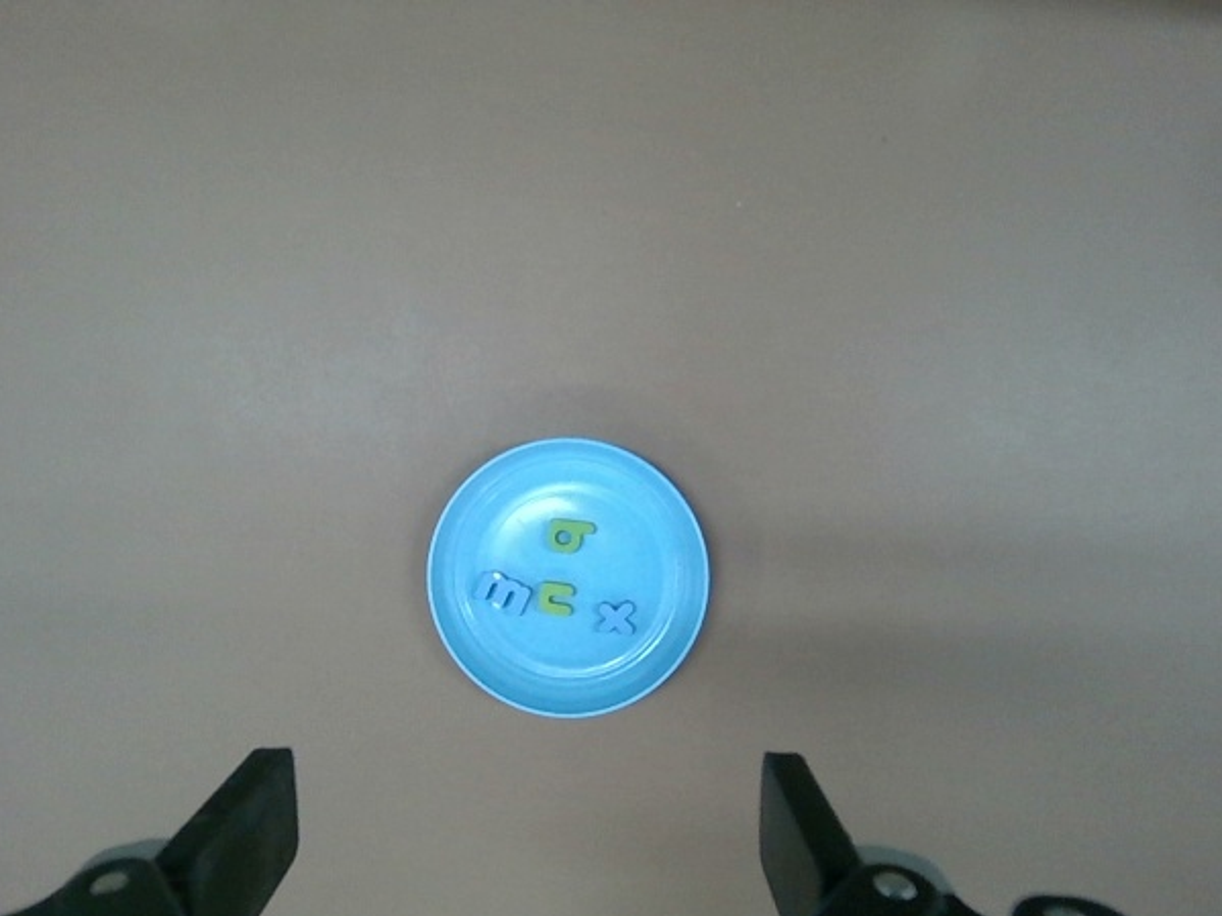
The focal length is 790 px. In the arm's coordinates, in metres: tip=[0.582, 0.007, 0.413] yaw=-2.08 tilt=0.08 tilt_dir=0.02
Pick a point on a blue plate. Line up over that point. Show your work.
Blue plate: at (568, 551)
Spot straight below the gripper: (588, 572)
Offset right in the picture: about -0.014 m
Offset up in the picture: about 0.015 m
Picture right, in the arm's axes = (cos(yaw), sin(yaw)) = (cos(-2.08), sin(-2.08)) = (-0.487, -0.873)
Picture up, in the arm's axes = (-sin(yaw), cos(yaw)) = (0.873, -0.487)
Move = offset right * picture right + offset up * picture up = -0.014 * (-0.487, -0.873) + 0.015 * (0.873, -0.487) = (0.020, 0.005) m
New position = tip + move = (0.582, 0.007) + (0.020, 0.005) = (0.602, 0.012) m
Length of the move = sqrt(0.020^2 + 0.005^2) = 0.021 m
Lined up before the move (within 0.02 m)? 0.021 >= 0.02, so no
